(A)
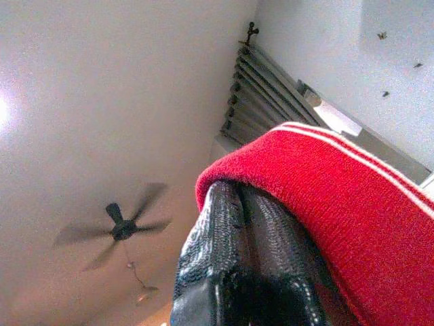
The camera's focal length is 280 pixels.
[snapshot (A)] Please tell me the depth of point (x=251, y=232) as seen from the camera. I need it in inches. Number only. 2.8
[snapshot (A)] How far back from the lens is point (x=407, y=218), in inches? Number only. 2.8
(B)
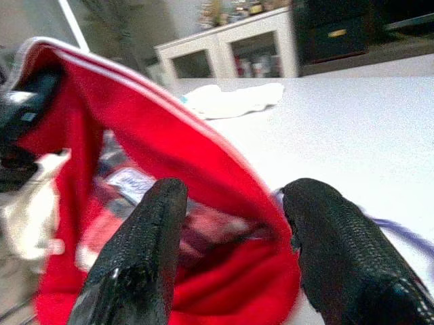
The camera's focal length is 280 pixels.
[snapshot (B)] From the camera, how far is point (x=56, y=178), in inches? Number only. 8.0
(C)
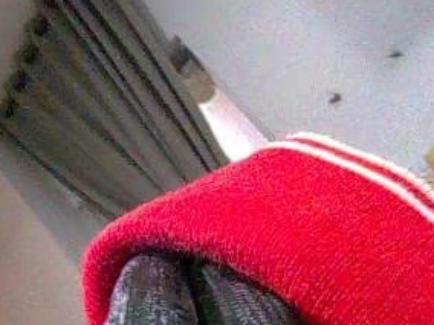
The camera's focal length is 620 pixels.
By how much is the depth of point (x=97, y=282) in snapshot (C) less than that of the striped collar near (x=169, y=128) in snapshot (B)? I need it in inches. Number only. 2.8
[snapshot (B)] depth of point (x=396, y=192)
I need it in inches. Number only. 11.5
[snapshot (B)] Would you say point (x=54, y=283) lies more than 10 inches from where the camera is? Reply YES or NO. NO
